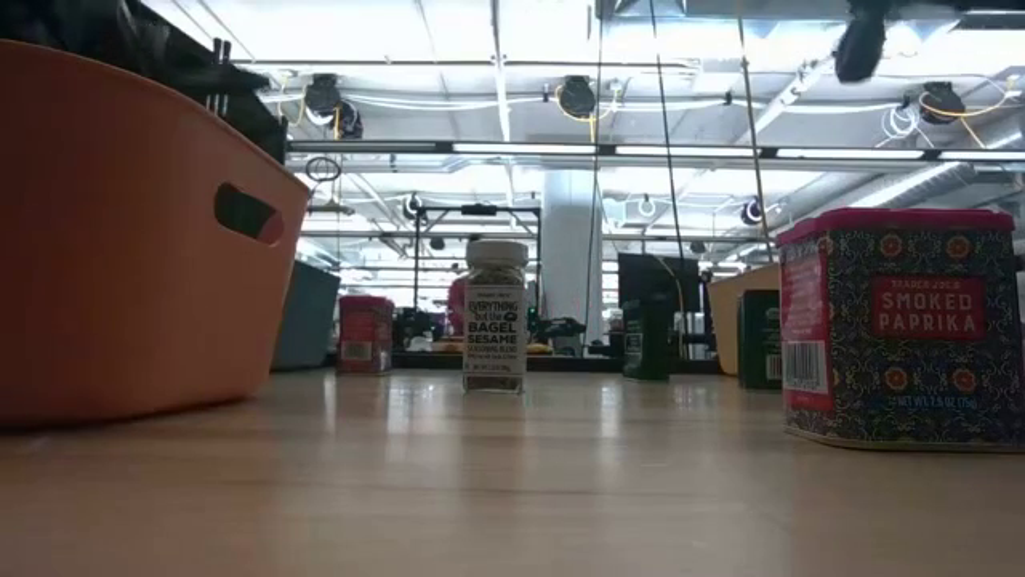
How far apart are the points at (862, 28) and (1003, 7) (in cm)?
9.4
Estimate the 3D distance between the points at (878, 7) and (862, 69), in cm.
5.0
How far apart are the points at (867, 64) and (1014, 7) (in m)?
0.097
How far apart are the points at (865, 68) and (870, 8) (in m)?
0.048
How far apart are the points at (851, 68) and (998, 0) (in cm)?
10.1
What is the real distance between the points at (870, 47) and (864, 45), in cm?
0.5
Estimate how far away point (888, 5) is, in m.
0.449
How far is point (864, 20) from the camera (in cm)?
46.5
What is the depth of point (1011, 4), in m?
0.404
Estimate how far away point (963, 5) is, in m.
0.411
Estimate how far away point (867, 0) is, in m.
0.445
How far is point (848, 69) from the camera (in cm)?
47.5
